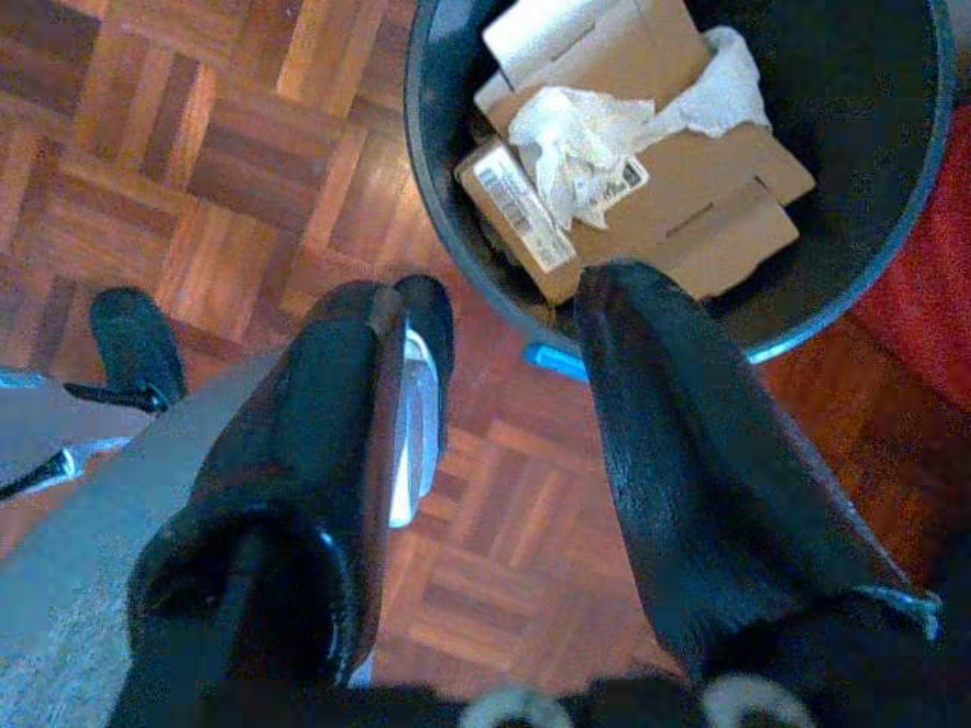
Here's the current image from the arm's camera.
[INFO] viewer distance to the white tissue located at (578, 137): 48 centimetres
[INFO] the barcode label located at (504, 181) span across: 3 centimetres
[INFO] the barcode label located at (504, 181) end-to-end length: 10 centimetres
